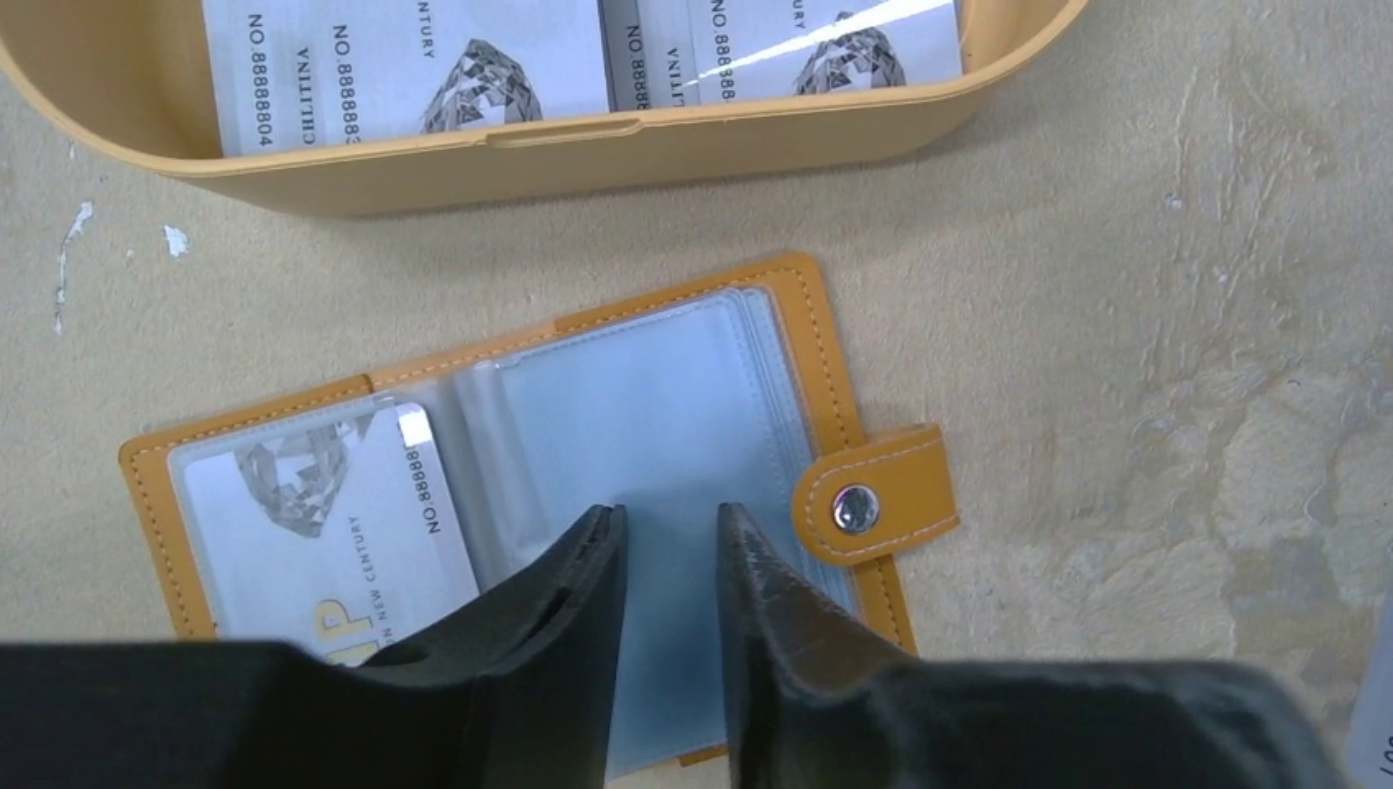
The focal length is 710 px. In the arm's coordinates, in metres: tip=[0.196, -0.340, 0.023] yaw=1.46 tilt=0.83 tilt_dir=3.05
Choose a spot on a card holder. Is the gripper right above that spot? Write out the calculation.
Card holder: pixel (664, 406)
Going straight down, the gripper lands at: (670, 518)
Gap right in the picture ≈ -0.002 m
Gap up in the picture ≈ 0.024 m
Picture right, in the arm's axes = (cos(yaw), sin(yaw)) = (cos(1.46), sin(1.46)) = (0.111, 0.994)
Picture up, in the arm's axes = (-sin(yaw), cos(yaw)) = (-0.994, 0.111)
Move = gap right × picture right + gap up × picture up = -0.002 × (0.111, 0.994) + 0.024 × (-0.994, 0.111) = (-0.024, 0.001) m
New position = tip + move = (0.196, -0.340) + (-0.024, 0.001) = (0.172, -0.339) m
Distance to move = √((-0.024)² + 0.001²) = 0.024 m
Lined up (within 0.02 m)? 0.024 ≥ 0.02, so no
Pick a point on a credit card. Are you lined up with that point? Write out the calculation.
Credit card: pixel (321, 521)
Going straight down, the gripper lands at: (670, 518)
Gap right in the picture ≈ -0.074 m
Gap up in the picture ≈ -0.001 m
Picture right, in the arm's axes = (cos(yaw), sin(yaw)) = (cos(1.46), sin(1.46)) = (0.111, 0.994)
Picture up, in the arm's axes = (-sin(yaw), cos(yaw)) = (-0.994, 0.111)
Move = gap right × picture right + gap up × picture up = -0.074 × (0.111, 0.994) + (-0.001) × (-0.994, 0.111) = (-0.007, -0.074) m
New position = tip + move = (0.196, -0.340) + (-0.007, -0.074) = (0.189, -0.414) m
Distance to move = √((-0.007)² + (-0.074)²) = 0.074 m
Lined up (within 0.02 m)? 0.074 ≥ 0.02, so no
